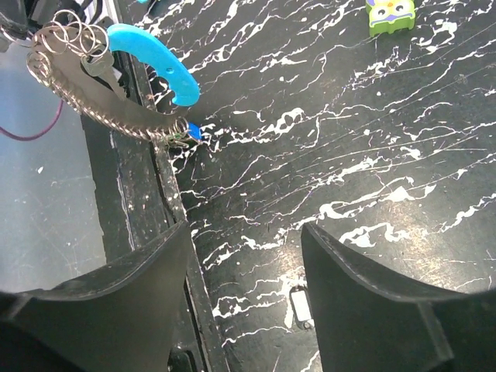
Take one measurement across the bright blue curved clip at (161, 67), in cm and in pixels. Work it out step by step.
True size ≈ 11.1 cm
Opposite edges: (112, 25), (198, 99)
Size in pixels = √((198 − 112)² + (99 − 25)²) = 113 px
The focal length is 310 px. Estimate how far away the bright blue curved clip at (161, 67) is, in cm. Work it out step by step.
Distance from the camera = focal length × true size ÷ size in pixels = 310 × 11.1 ÷ 113 = 30.5 cm
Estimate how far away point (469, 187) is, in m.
0.300
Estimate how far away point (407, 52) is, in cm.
35.2
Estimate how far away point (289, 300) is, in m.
0.344
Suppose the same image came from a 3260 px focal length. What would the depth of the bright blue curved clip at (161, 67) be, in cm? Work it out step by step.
Distance from the camera = focal length × true size ÷ size in pixels = 3260 × 11.1 ÷ 113 = 320.2 cm
